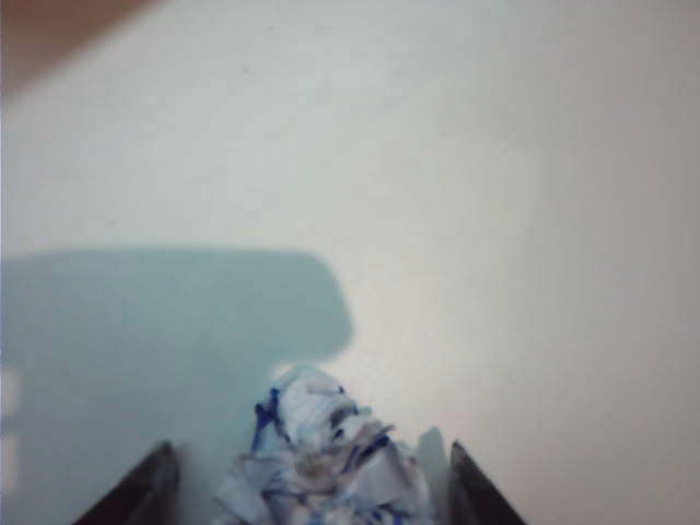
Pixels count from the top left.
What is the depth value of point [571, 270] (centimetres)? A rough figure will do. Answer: ~13 cm.
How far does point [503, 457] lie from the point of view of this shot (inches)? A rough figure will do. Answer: ~5 in.
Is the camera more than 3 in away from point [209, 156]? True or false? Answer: True.
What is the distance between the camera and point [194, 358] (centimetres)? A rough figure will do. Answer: ~11 cm.
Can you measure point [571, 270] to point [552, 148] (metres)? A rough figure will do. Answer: ~0.03 m.
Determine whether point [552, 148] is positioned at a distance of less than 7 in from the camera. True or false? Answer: True.
